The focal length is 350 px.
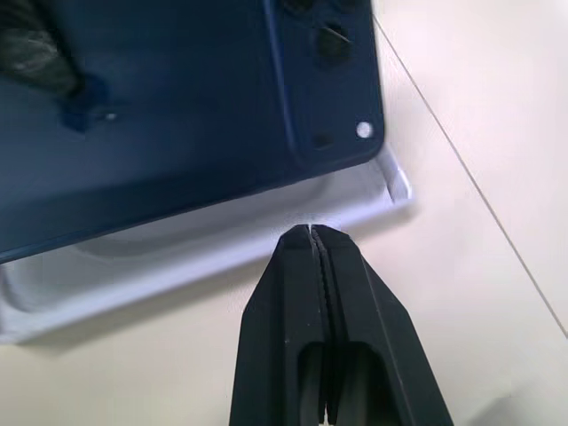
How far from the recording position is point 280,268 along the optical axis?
7.3 cm

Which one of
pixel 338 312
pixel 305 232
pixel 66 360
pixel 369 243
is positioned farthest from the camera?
pixel 369 243

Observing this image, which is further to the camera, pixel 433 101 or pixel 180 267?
pixel 433 101

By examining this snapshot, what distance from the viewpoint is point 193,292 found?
0.498ft

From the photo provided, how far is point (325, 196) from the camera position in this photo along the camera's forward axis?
18.4cm

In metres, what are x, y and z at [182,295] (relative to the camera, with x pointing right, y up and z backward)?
(-0.042, -0.035, -0.150)

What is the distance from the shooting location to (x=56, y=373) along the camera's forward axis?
12.9 centimetres

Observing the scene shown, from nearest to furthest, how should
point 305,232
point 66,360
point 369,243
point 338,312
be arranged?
point 338,312 < point 305,232 < point 66,360 < point 369,243

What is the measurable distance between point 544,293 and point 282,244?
19.5 centimetres

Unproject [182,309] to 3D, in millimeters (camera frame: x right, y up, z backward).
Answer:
(-41, -41, -148)

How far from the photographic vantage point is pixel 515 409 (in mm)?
166

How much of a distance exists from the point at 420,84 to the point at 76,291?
235mm

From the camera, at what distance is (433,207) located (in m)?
0.20

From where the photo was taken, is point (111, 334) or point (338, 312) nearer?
point (338, 312)

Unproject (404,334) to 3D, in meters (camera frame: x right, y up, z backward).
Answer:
(0.022, -0.022, -0.062)

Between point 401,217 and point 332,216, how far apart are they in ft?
0.14

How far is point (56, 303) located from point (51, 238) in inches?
1.69

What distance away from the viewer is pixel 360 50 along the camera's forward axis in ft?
0.41

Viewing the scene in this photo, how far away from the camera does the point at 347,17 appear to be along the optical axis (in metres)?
0.12

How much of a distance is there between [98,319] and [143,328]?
18mm

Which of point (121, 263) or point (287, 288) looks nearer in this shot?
point (287, 288)

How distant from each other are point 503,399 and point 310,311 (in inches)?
6.43

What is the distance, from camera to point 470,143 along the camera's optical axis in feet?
0.75
